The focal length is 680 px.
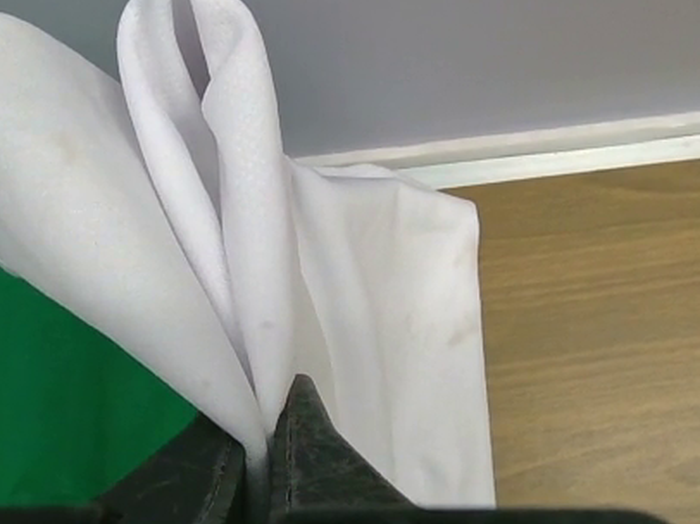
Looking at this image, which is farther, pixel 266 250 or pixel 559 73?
pixel 559 73

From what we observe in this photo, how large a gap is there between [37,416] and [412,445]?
15.2cm

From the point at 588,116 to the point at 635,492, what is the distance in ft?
0.55

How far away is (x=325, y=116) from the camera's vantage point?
280 mm

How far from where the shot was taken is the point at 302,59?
0.24m

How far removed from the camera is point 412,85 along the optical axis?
0.870 ft

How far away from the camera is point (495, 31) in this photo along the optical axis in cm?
23.7

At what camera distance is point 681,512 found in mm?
285

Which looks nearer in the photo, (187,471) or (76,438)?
(187,471)

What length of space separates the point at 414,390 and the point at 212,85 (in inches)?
6.02

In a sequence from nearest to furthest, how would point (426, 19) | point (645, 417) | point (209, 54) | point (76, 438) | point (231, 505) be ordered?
point (231, 505)
point (209, 54)
point (426, 19)
point (76, 438)
point (645, 417)

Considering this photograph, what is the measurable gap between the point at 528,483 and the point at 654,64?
0.18 metres

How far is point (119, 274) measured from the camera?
0.10 meters

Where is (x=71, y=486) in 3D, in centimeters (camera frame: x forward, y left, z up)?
(25.6, 11.1, -9.0)

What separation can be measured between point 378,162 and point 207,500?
25.9 cm

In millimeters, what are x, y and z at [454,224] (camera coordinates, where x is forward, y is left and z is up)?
(275, -41, 14)

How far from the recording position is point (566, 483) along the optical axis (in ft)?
0.94

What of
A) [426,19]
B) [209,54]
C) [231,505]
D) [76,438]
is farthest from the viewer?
[76,438]

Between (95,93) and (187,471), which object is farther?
(95,93)

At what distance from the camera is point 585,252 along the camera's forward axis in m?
0.31

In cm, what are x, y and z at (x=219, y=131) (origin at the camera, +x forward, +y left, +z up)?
(12.0, 2.3, 2.3)

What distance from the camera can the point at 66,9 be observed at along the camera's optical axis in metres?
0.20
